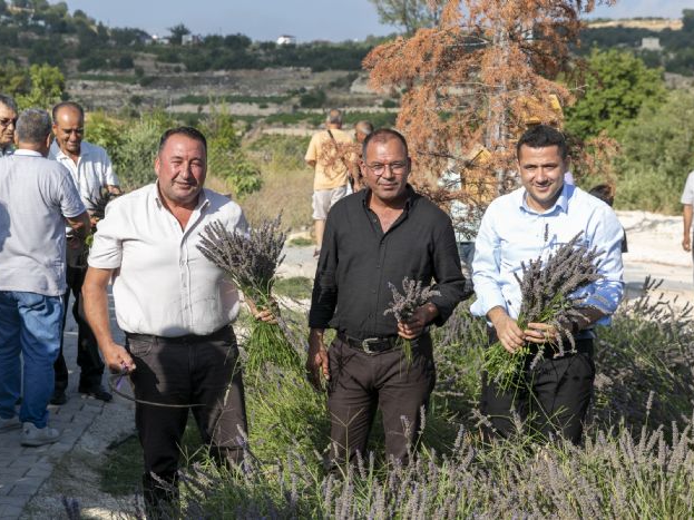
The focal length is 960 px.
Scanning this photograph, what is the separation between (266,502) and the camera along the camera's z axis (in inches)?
142

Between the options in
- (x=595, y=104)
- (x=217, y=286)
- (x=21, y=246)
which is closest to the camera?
(x=217, y=286)

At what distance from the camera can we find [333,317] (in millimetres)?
4457

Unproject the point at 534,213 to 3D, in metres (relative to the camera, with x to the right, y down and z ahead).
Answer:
(0.85, -0.21, 4.36)

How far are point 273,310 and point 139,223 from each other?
74 cm

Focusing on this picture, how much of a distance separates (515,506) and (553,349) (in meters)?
0.92

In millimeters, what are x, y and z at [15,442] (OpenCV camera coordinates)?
(-2079, 1144, 5983)

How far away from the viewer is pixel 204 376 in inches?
176

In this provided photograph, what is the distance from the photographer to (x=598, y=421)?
18.0 feet

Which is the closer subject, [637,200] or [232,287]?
[232,287]

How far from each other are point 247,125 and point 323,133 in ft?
144

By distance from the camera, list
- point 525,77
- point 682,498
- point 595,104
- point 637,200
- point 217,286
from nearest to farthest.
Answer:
point 682,498 → point 217,286 → point 525,77 → point 637,200 → point 595,104

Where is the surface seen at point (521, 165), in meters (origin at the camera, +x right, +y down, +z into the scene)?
(0.79, -0.43, 4.32)

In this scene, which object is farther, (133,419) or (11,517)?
(133,419)

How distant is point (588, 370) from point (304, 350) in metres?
1.88

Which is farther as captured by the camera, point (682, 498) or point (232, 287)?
point (232, 287)

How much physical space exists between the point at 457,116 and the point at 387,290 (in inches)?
155

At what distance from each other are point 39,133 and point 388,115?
2373 inches

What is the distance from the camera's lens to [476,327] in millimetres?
6571

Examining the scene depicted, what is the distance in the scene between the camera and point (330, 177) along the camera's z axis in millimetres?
10812

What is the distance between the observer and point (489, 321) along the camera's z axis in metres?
4.48

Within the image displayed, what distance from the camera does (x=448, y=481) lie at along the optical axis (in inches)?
154

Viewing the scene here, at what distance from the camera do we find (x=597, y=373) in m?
5.93
